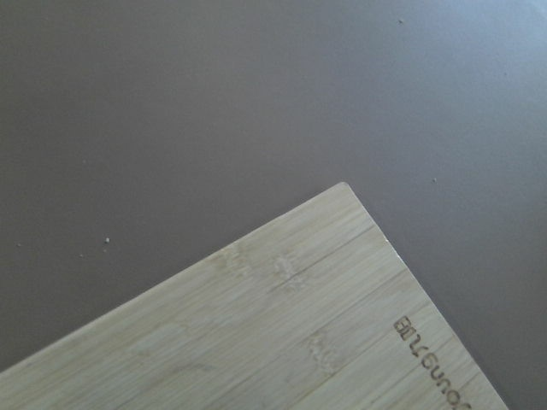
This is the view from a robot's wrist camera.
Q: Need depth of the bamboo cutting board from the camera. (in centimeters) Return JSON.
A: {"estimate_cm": 19.0}
